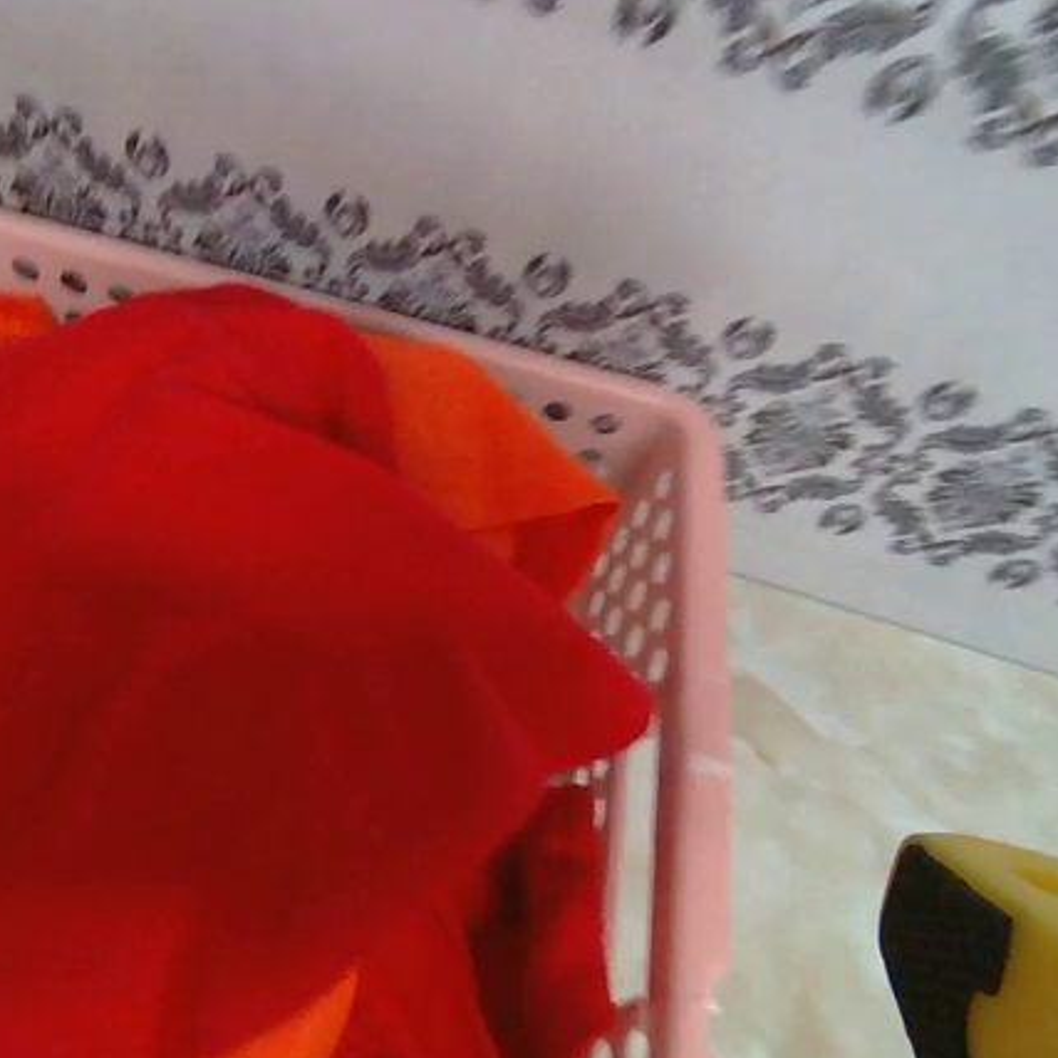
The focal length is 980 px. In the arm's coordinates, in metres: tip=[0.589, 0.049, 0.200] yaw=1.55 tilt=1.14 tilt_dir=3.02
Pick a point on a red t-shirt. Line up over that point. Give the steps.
Red t-shirt: pixel (189, 665)
Where the gripper would land: (289, 1052)
Offset right in the picture ≈ -0.024 m
Offset up in the picture ≈ 0.051 m
Picture right, in the arm's axes = (cos(yaw), sin(yaw)) = (cos(1.55), sin(1.55)) = (0.021, 1.000)
Picture up, in the arm's axes = (-sin(yaw), cos(yaw)) = (-1.000, 0.021)
Move = offset right · picture right + offset up · picture up = -0.024 · (0.021, 1.000) + 0.051 · (-1.000, 0.021) = (-0.052, -0.023) m
New position = tip + move = (0.589, 0.049) + (-0.052, -0.023) = (0.537, 0.026) m
Length of the move = √((-0.052)² + (-0.023)²) = 0.057 m
Already lined up (within 0.02 m)? 0.057 ≥ 0.02, so no
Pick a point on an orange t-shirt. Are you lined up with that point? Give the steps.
Orange t-shirt: pixel (472, 449)
Where the gripper would land: (289, 1052)
Offset right in the picture ≈ 0.030 m
Offset up in the picture ≈ 0.118 m
Picture right, in the arm's axes = (cos(yaw), sin(yaw)) = (cos(1.55), sin(1.55)) = (0.021, 1.000)
Picture up, in the arm's axes = (-sin(yaw), cos(yaw)) = (-1.000, 0.021)
Move = offset right · picture right + offset up · picture up = 0.030 · (0.021, 1.000) + 0.118 · (-1.000, 0.021) = (-0.117, 0.032) m
New position = tip + move = (0.589, 0.049) + (-0.117, 0.032) = (0.472, 0.081) m
Length of the move = √((-0.117)² + 0.032²) = 0.121 m
Lined up (within 0.02 m)? 0.121 ≥ 0.02, so no
